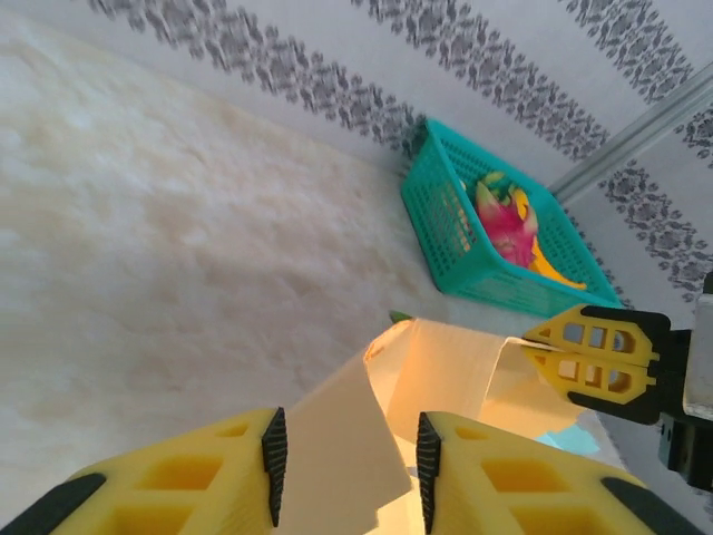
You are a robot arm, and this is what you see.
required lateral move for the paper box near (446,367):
Right
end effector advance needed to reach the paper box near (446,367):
6.3 cm
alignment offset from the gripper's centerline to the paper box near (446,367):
Right: 3.5 cm / down: 3.3 cm
